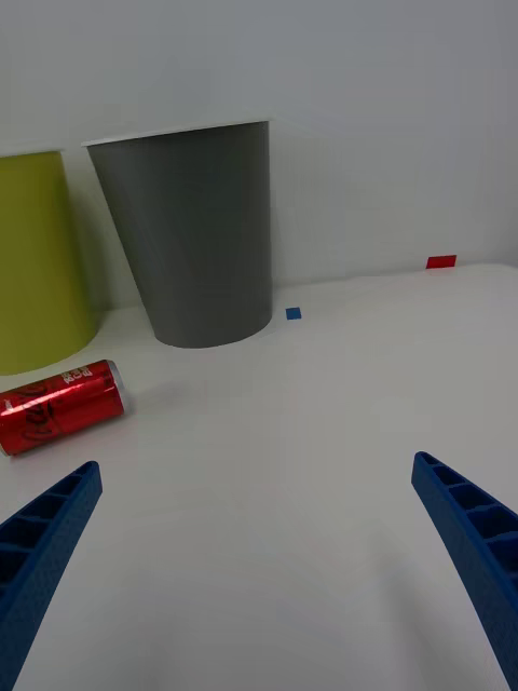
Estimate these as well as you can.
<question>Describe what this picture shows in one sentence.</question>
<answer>A red soda can lies on its side on a white surface near a yellow-green bin and a dark gray bin, with a small blue square and a small red piece farther right and two gripper fingers in the foreground.</answer>
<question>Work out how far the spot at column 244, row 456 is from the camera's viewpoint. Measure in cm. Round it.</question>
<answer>32</answer>
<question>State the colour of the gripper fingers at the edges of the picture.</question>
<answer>Dark blue</answer>
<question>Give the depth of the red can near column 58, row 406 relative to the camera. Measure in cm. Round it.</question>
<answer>35</answer>
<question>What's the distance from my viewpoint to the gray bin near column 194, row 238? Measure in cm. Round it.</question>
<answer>43</answer>
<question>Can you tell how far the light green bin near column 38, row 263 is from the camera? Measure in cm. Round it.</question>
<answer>46</answer>
